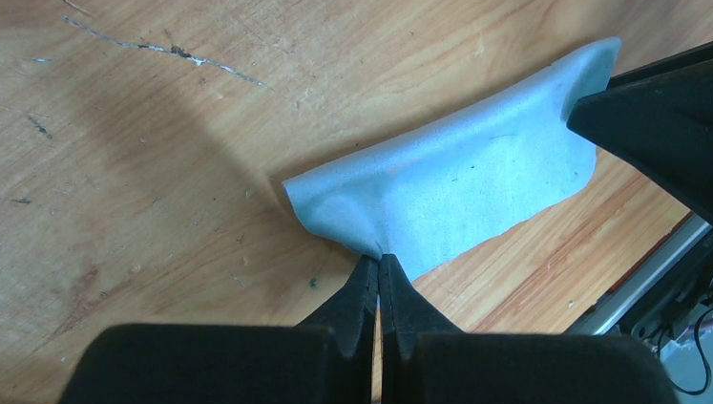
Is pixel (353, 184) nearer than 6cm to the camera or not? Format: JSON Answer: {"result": false}
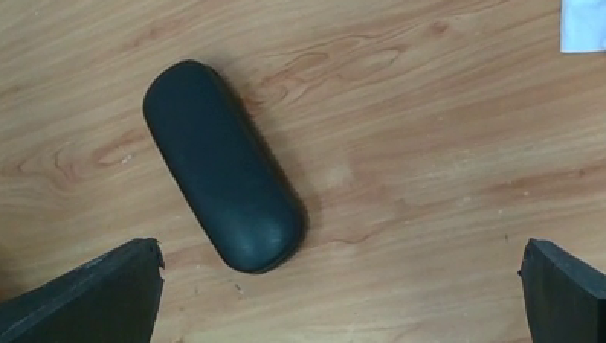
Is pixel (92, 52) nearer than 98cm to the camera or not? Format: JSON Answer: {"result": true}
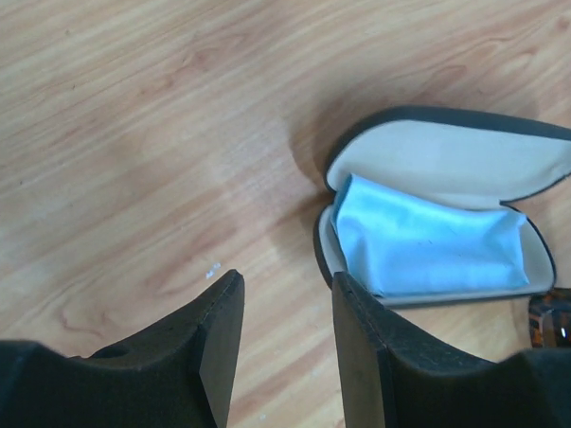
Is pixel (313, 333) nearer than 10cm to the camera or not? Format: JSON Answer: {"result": false}
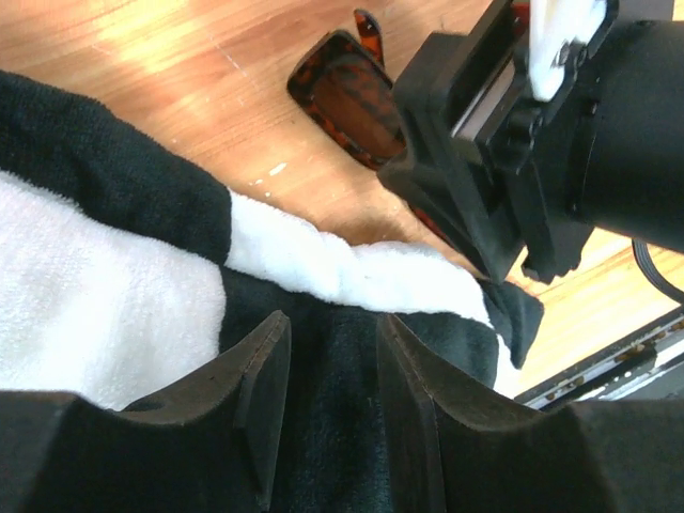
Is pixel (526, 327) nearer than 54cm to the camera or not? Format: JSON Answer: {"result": true}
